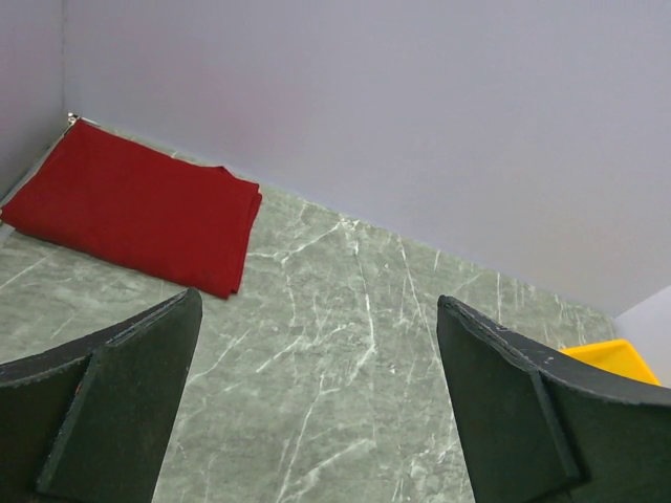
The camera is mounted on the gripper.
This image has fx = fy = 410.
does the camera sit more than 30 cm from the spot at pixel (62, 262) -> yes
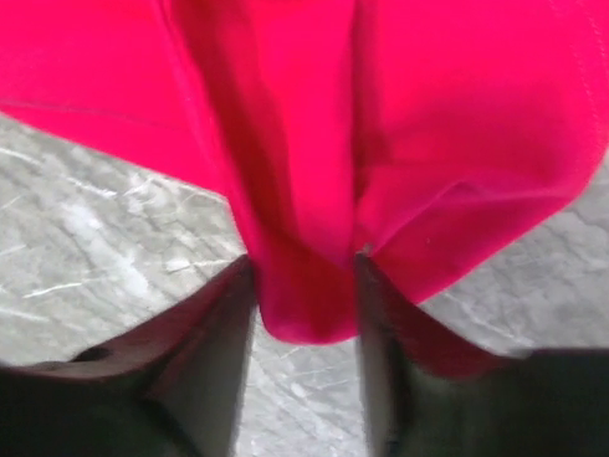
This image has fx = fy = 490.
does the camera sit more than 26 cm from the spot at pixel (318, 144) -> no
